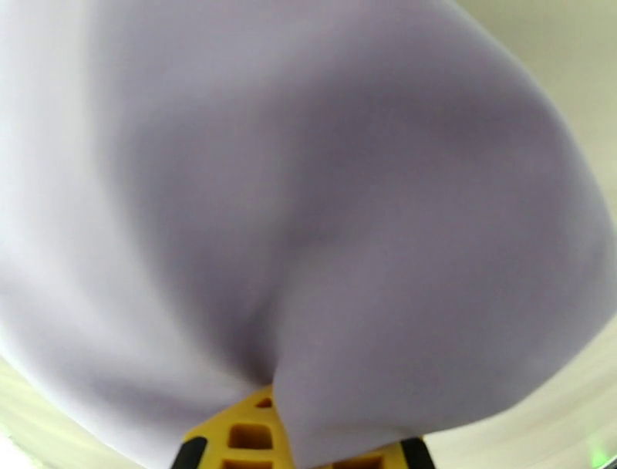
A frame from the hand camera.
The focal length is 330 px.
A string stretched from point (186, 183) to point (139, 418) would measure 4 in.
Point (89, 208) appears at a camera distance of 3 in.
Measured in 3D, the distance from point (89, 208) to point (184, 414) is 3 in.
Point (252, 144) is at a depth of 3 in.
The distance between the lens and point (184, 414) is 4 in.
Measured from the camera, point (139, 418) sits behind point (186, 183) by 1 in.
